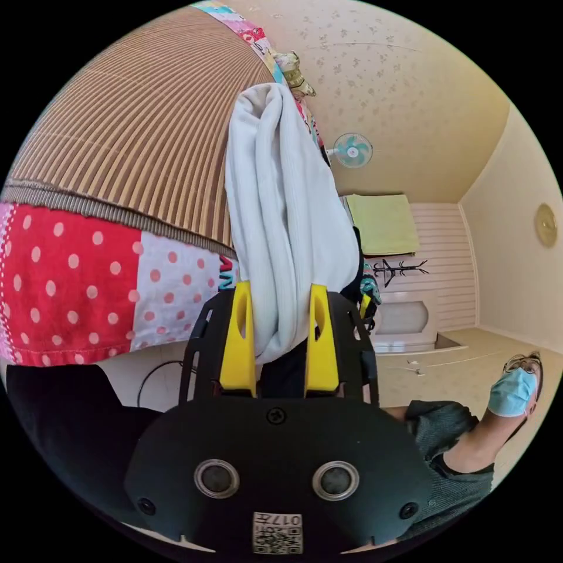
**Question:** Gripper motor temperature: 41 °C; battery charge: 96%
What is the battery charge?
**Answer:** The battery charge is 96%.

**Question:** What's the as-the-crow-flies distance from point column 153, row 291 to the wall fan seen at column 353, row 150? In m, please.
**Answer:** roughly 1.784 m

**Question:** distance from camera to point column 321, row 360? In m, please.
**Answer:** roughly 0.071 m

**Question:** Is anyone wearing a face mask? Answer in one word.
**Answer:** Yes

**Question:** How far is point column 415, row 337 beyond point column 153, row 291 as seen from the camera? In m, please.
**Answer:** roughly 1.938 m

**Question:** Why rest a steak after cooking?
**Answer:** To help it keep its juices.

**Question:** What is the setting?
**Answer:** It is an indoor room with pale walls and a ribbed brown surface edged with colorful fabric.

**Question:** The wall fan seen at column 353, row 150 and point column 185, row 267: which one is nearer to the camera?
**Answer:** point column 185, row 267

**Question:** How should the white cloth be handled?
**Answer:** Grip gently and keep it folded.

